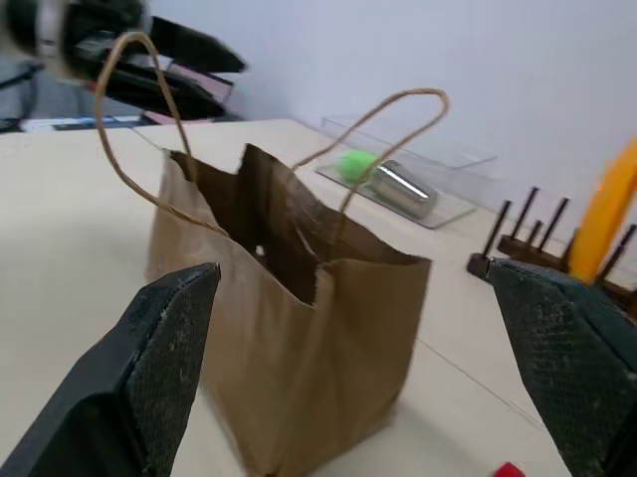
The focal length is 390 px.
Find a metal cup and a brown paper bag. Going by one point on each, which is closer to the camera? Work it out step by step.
Metal cup: at (402, 190), depth ≈ 57.9 cm
Brown paper bag: at (289, 349), depth ≈ 17.4 cm
Compare the depths: 17.4 < 57.9
Closer: brown paper bag
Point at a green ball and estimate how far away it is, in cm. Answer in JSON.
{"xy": [353, 165], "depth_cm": 61.5}
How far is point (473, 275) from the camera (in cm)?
46.7
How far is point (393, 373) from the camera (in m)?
0.24
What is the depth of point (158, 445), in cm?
6.7
